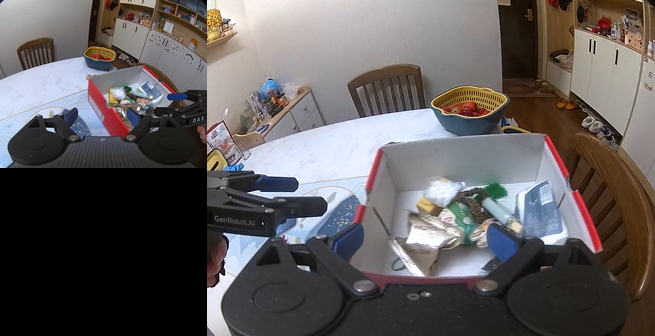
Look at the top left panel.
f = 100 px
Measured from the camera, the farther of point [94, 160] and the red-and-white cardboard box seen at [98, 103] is the red-and-white cardboard box seen at [98, 103].
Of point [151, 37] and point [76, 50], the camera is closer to point [76, 50].
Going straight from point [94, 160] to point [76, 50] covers 1.414 m.
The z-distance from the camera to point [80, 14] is 0.964 m.
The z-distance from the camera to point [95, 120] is 0.313 m.
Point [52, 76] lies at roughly 0.442 m from the camera.
